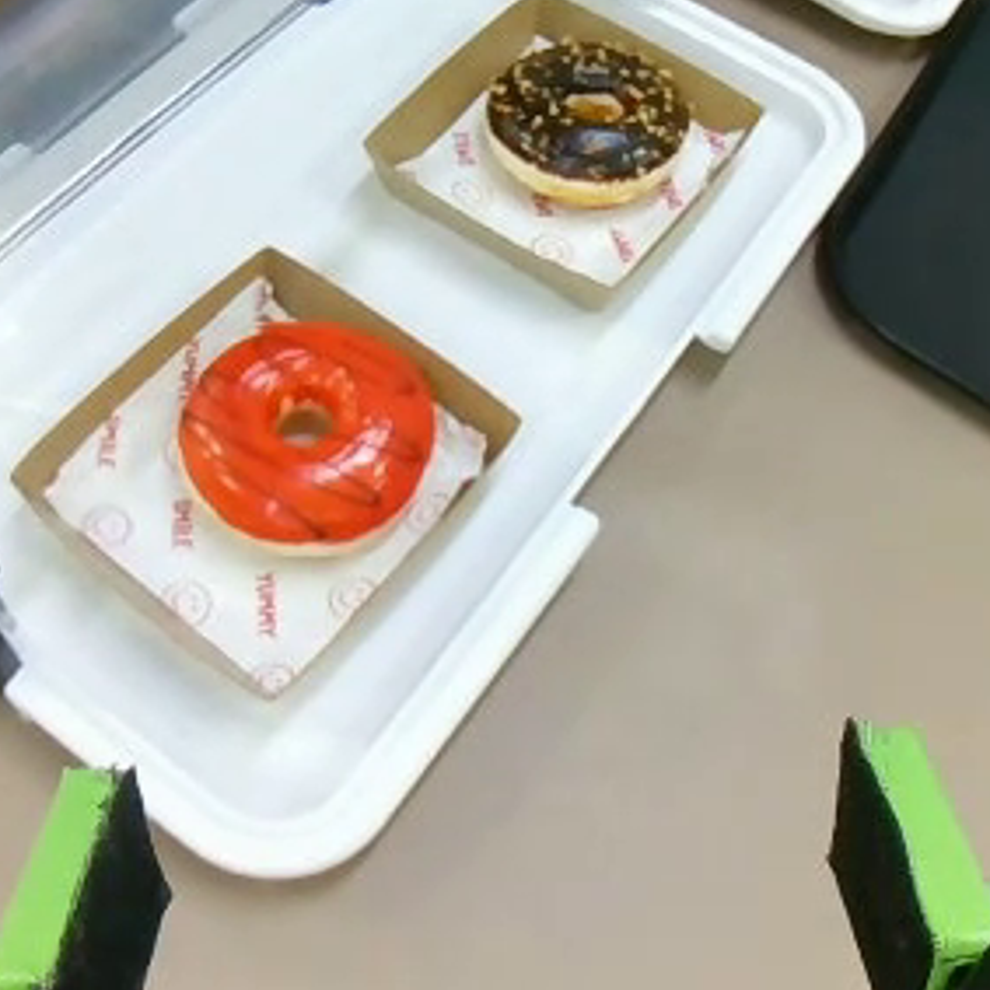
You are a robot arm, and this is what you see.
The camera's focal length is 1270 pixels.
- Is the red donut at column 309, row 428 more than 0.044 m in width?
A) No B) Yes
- B
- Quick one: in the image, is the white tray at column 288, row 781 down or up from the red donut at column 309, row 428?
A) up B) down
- B
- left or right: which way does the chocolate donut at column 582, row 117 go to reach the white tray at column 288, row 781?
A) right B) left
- B
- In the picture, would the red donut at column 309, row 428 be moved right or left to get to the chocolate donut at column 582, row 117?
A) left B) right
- B
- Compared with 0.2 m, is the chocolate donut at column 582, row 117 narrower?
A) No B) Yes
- B
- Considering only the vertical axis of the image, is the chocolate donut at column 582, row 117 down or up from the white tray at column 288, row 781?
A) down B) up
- B
